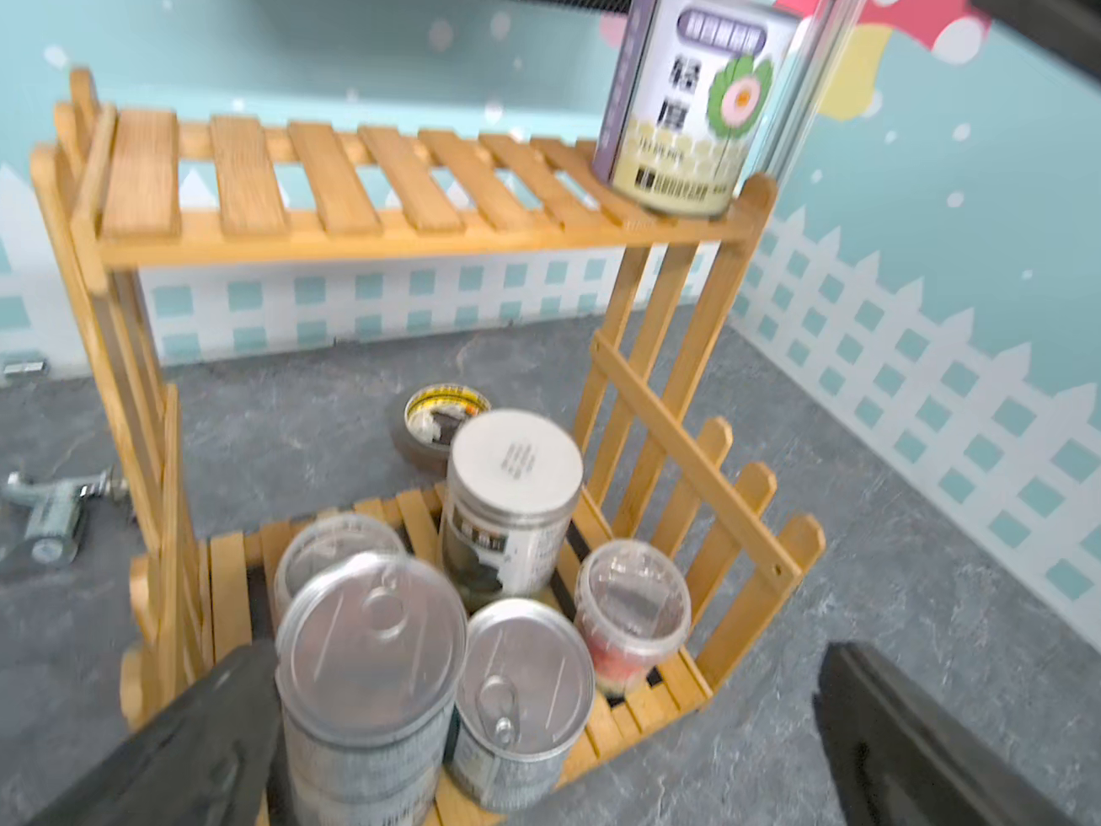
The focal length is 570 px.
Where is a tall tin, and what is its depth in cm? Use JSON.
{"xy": [704, 44], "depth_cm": 22.8}
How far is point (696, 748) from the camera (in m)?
0.36
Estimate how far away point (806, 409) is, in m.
0.68
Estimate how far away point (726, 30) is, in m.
0.22
